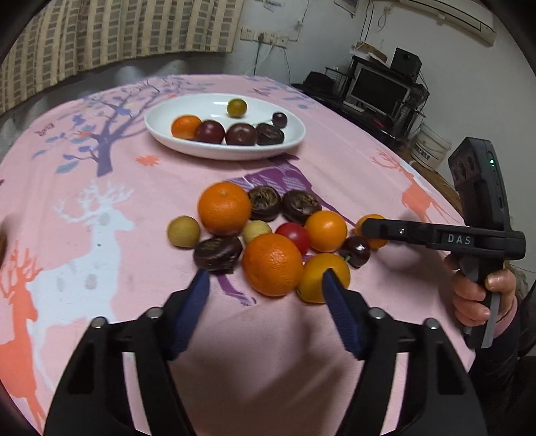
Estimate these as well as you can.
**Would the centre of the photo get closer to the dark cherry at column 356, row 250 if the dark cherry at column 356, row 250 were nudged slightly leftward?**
Yes

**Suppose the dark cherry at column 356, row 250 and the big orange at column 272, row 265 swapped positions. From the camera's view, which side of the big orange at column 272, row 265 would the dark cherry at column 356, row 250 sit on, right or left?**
Left

